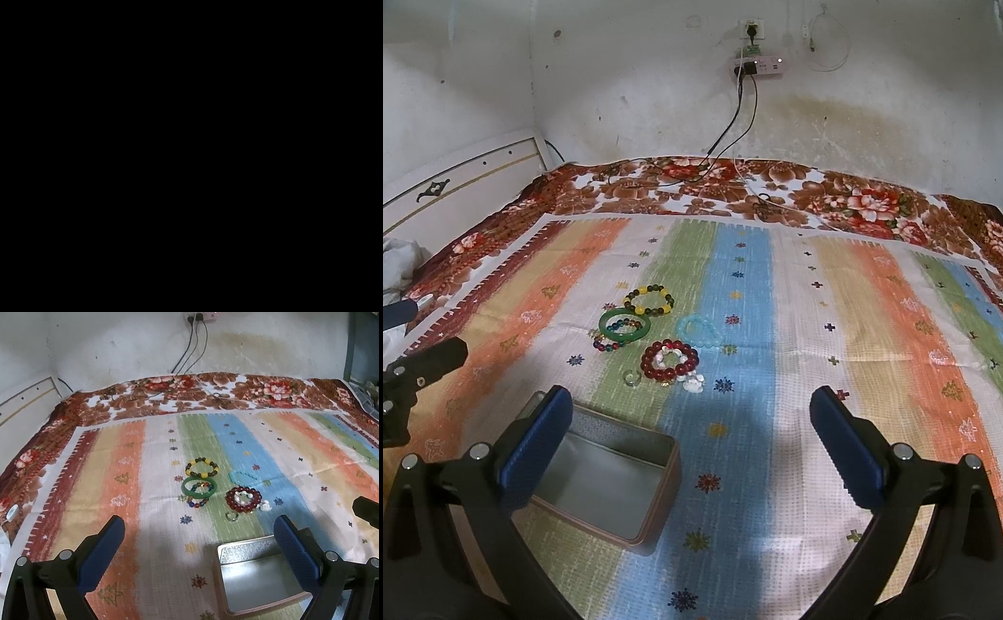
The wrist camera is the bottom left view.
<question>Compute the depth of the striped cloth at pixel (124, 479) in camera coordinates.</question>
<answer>41.4 cm.</answer>
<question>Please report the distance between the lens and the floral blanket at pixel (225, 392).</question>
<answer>87.5 cm.</answer>
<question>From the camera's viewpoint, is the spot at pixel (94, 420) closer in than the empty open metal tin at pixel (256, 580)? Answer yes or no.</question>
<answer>No.</answer>
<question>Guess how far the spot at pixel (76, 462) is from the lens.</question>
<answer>48.0 cm.</answer>
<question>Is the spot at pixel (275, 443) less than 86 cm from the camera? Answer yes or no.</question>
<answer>Yes.</answer>
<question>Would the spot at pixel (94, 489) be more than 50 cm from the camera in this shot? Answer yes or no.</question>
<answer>No.</answer>
